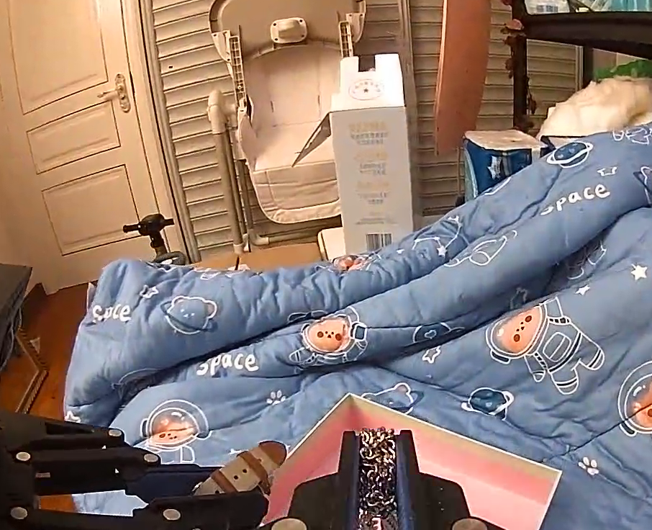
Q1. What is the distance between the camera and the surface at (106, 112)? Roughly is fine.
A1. About 193 cm.

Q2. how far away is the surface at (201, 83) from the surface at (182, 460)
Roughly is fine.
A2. About 134 cm.

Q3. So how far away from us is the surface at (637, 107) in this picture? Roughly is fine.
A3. About 57 cm.

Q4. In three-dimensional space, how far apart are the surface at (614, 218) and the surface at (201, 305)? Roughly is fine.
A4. About 44 cm.

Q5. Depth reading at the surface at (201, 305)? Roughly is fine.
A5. About 46 cm.

